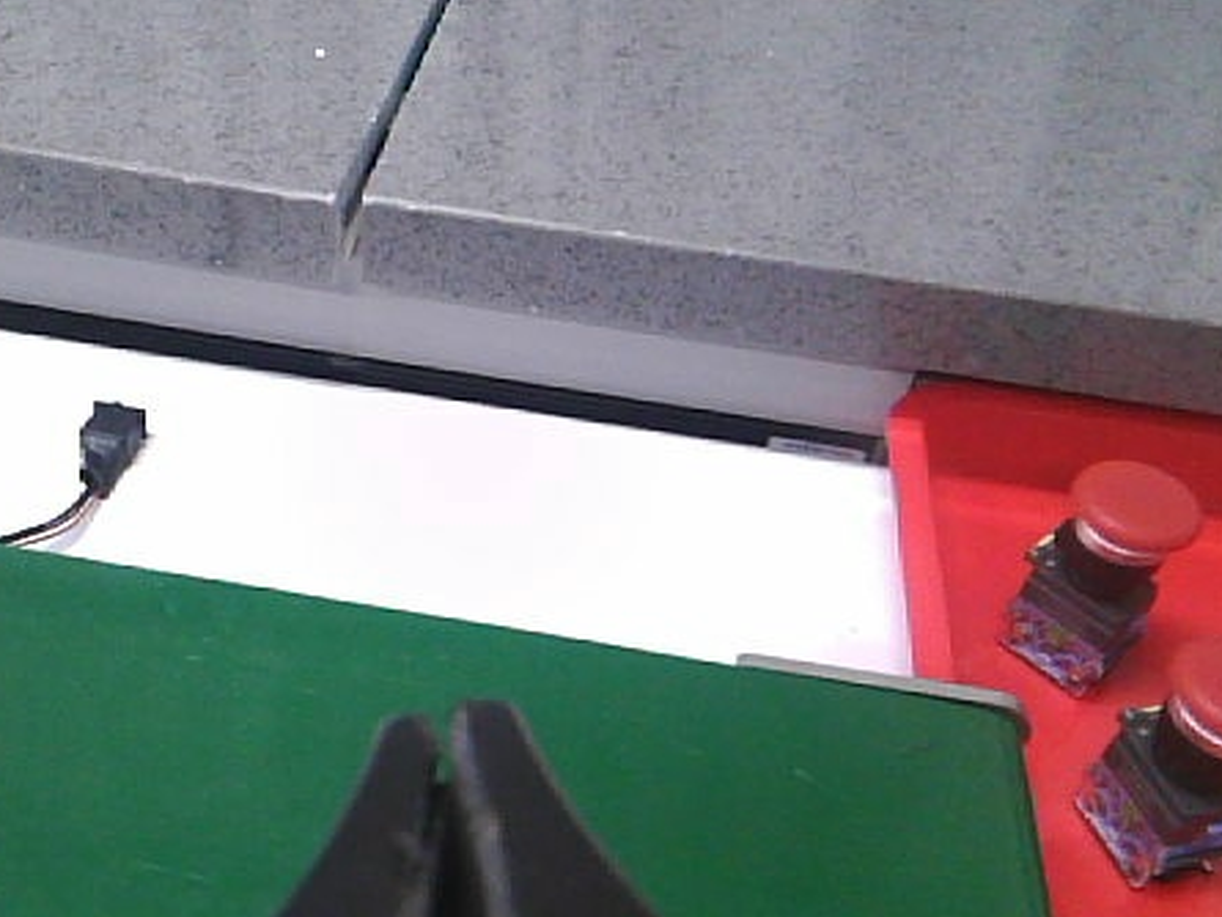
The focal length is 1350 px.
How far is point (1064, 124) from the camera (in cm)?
56.1
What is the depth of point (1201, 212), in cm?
51.4
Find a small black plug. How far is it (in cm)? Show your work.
Location: (111, 437)
Opposite edges: (85, 491), (127, 407)
Span in the image = √((127 − 85)² + (491 − 407)²) = 94 px
True span ≈ 3.7 cm
Depth = focal length × true span / span in the image = 1350 × 3.7 / 94 = 53.1 cm
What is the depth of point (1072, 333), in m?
0.47
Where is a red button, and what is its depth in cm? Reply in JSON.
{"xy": [1138, 506], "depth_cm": 41.6}
